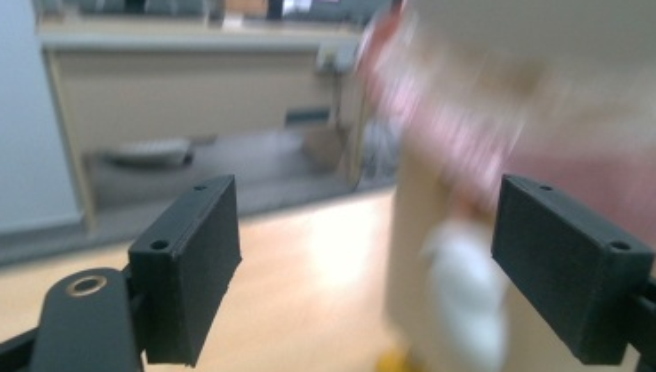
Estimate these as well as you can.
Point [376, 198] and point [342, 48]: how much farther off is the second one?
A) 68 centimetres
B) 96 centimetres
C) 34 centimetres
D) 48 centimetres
B) 96 centimetres
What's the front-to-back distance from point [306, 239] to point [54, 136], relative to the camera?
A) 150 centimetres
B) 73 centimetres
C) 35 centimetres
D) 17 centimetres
B) 73 centimetres
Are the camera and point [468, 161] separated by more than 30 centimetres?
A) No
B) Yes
A) No
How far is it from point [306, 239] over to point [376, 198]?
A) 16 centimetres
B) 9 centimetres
A) 16 centimetres
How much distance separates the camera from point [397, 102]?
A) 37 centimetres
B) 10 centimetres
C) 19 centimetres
C) 19 centimetres
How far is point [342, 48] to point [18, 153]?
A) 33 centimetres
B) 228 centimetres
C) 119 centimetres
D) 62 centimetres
C) 119 centimetres
